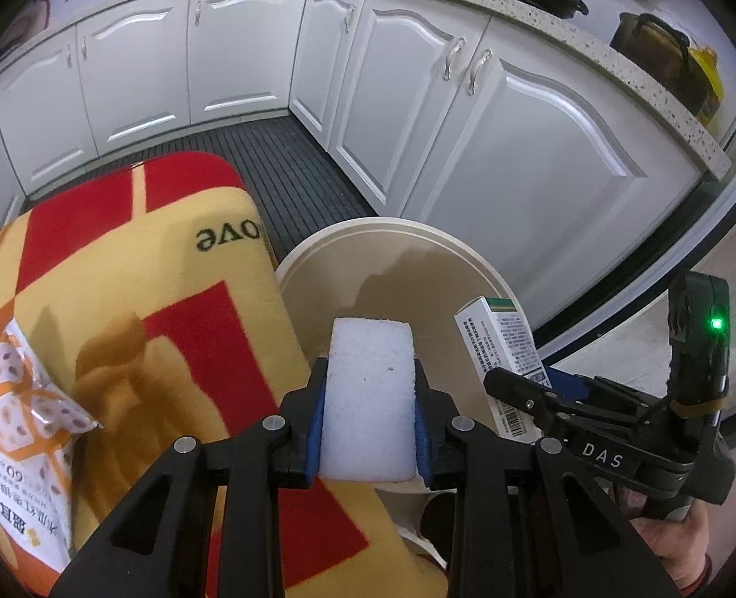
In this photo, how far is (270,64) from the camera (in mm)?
918

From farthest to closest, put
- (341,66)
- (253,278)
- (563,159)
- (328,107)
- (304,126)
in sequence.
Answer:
(304,126)
(328,107)
(341,66)
(563,159)
(253,278)

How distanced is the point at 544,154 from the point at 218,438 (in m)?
0.55

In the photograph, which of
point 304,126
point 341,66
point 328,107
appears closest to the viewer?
point 341,66

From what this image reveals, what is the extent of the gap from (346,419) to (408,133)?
724 millimetres

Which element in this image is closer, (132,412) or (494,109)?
(132,412)

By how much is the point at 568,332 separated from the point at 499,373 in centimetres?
36.4

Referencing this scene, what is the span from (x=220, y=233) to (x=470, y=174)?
20.91 inches

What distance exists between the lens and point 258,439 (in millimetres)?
67

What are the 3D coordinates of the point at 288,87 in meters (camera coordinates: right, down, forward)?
(-0.361, -0.968, 1.073)

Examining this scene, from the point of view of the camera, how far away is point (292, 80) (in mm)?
1045

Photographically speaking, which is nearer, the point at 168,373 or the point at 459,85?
the point at 168,373

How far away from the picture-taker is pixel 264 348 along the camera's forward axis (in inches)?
5.66

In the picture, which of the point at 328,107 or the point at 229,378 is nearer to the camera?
the point at 229,378

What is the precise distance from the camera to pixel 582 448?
0.09 meters

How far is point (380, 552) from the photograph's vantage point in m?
0.10

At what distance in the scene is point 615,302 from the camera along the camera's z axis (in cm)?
31.6

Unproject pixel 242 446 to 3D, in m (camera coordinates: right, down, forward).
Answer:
(-0.032, 0.037, 0.064)

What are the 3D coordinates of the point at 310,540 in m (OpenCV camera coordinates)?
(-0.025, 0.109, 0.099)

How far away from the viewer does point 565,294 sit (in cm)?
45.6

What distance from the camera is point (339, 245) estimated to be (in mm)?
296

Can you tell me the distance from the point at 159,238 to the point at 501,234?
56.6cm

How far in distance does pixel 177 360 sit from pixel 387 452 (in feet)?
0.37
